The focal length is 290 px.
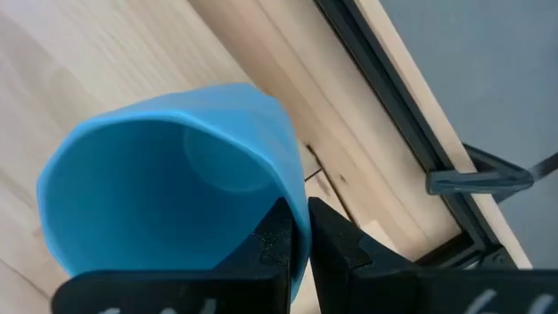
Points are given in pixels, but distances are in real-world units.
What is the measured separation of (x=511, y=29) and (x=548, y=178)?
0.631 m

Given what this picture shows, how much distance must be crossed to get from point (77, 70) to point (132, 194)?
0.396 feet

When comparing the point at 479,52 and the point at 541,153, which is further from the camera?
the point at 541,153

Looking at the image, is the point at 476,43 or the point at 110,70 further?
the point at 476,43

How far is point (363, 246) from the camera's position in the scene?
0.068m

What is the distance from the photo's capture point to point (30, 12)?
0.598ft

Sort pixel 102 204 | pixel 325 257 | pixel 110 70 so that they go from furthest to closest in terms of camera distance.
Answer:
pixel 110 70 > pixel 102 204 > pixel 325 257

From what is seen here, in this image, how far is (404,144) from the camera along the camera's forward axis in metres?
0.267

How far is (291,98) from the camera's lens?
250 millimetres

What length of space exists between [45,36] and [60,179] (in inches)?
5.97

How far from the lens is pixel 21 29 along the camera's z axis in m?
0.185

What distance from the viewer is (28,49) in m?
0.189

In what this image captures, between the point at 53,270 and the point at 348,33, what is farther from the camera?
the point at 53,270

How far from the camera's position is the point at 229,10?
228 millimetres

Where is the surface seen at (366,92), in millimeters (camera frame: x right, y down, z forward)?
(76, -56, 252)

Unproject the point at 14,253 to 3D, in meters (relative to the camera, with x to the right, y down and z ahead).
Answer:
(-0.268, 0.098, 0.285)

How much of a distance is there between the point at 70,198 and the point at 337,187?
0.219 metres

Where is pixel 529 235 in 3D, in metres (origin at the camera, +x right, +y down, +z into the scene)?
(1.095, 0.341, 1.265)

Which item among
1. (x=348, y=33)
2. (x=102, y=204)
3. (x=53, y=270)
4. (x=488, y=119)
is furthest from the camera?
(x=488, y=119)

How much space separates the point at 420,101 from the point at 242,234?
0.191 m

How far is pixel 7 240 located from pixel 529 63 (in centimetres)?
149.0

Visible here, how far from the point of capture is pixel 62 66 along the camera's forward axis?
0.631 ft

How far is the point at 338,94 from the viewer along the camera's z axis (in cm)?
25.1
